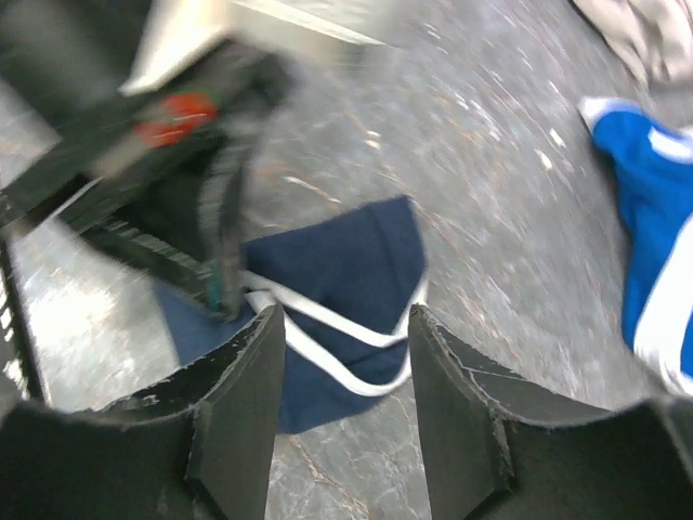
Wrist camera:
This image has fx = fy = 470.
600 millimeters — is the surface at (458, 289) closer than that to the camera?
yes
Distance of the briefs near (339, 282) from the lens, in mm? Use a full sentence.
From the viewpoint of this photo, the briefs near (339, 282) is 261 millimeters away.
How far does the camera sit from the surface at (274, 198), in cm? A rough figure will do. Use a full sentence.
Seen from the camera, the surface at (274, 198) lies at a depth of 27 centimeters.
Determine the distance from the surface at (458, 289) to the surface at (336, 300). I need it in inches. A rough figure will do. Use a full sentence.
Between the surface at (458, 289) and the surface at (336, 300), the distance is 3 inches.
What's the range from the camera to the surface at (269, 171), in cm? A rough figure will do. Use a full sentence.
Measured from the camera, the surface at (269, 171) is 28 centimeters away.
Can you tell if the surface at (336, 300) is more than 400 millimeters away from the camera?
no
